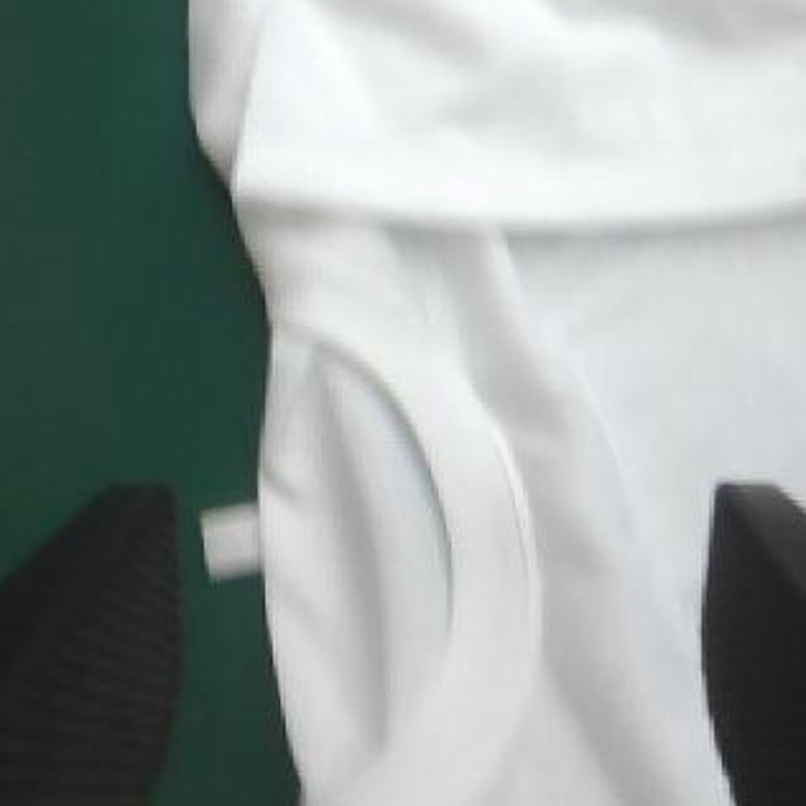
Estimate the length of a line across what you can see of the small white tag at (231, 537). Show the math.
Physical size ≈ 1.9 cm
Edges: (227, 505), (236, 578)
Apparent size = √((236 − 227)² + (578 − 505)²) = 74 px
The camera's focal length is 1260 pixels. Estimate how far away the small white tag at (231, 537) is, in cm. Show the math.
Depth = focal length × physical size / apparent size = 1260 × 1.9 / 74 = 32.4 cm
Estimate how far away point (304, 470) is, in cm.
34.2
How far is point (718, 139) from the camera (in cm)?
36.5
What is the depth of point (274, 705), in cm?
32.6
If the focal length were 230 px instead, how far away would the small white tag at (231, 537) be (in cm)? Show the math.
Depth = focal length × physical size / apparent size = 230 × 1.9 / 74 = 5.9 cm
